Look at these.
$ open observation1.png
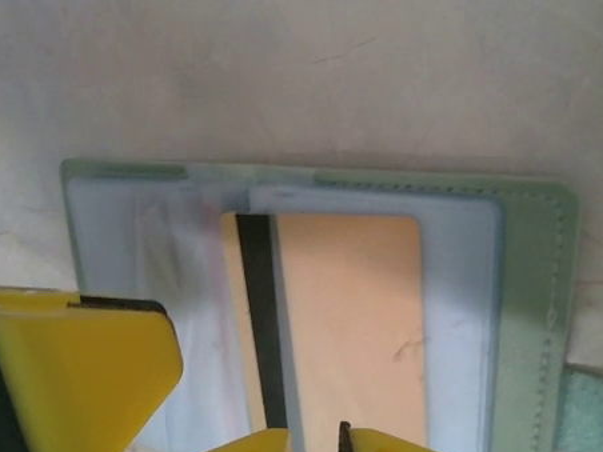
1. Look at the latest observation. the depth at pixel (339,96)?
Approx. 124 mm
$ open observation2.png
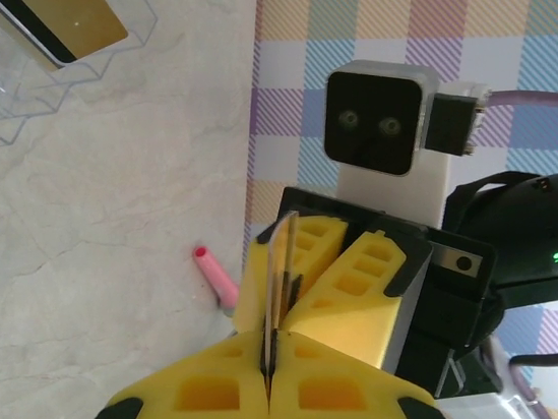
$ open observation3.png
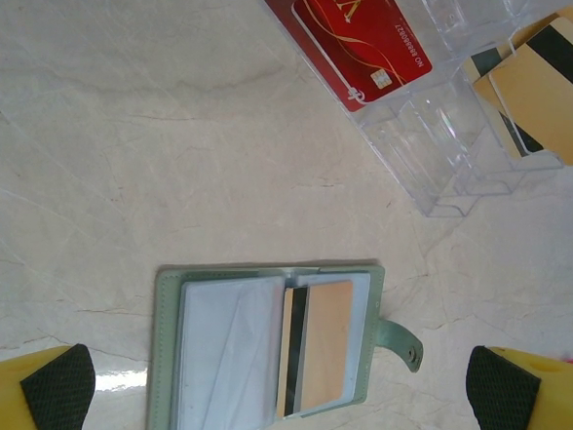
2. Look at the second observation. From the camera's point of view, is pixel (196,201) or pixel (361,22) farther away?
Pixel (361,22)
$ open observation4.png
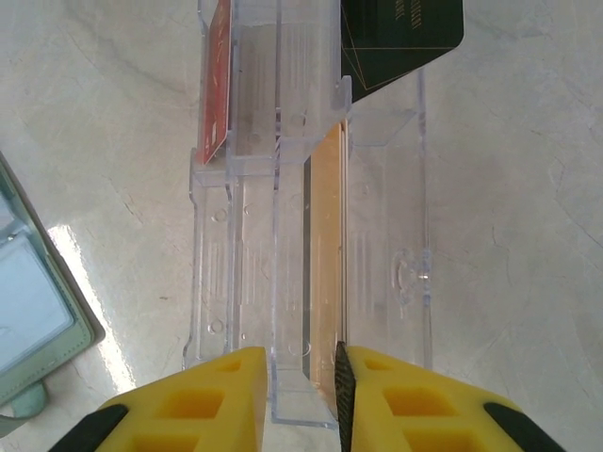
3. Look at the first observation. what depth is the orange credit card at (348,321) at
Approx. 128 mm
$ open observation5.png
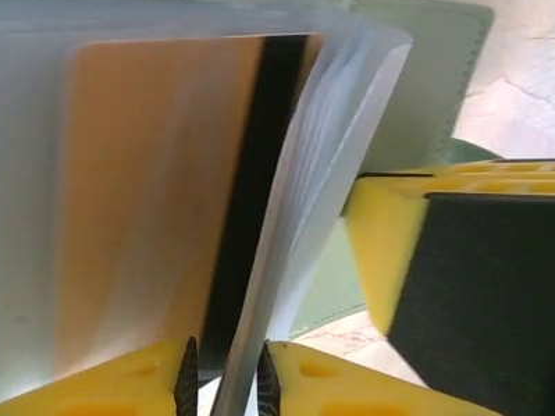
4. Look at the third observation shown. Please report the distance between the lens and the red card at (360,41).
Approx. 208 mm
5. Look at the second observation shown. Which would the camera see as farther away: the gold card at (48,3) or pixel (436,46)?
Pixel (436,46)
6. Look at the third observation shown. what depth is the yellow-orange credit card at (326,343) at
Approx. 252 mm
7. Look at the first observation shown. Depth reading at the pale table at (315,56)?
Approx. 124 mm
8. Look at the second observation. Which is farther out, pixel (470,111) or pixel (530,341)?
Pixel (530,341)
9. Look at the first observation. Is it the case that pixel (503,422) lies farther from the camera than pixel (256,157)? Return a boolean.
False
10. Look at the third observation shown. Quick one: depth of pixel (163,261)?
Approx. 198 mm
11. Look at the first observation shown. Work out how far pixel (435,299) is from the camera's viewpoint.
Approx. 115 mm
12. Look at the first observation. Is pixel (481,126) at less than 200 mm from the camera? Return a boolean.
True
